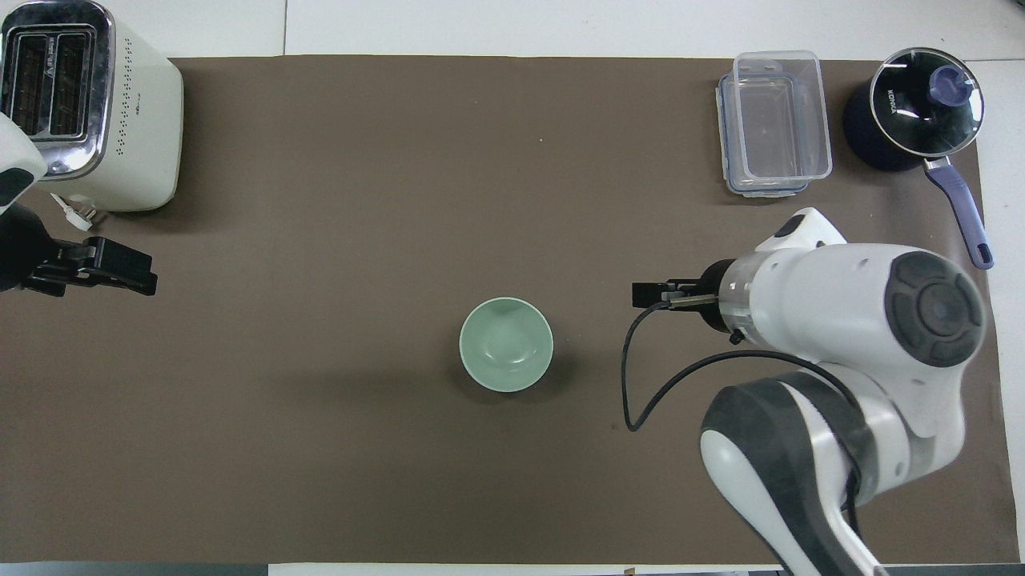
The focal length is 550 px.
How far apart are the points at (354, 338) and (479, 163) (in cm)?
33.9
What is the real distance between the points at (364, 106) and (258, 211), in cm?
23.9
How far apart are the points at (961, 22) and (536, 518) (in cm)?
106.3
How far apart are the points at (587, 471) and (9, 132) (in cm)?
74.9
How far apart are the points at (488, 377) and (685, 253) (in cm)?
36.4
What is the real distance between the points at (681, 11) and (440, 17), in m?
0.402
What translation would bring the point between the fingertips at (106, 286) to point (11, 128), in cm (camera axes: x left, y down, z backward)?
-5.8, -10.7, 16.5
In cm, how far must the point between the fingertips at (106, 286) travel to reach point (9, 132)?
20.7
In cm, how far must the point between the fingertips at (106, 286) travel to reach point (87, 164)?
27.6
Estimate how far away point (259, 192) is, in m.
0.876
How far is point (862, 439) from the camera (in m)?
0.351
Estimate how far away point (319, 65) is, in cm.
89.6
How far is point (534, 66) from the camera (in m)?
0.896
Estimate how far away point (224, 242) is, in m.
0.870
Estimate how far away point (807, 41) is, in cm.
91.1
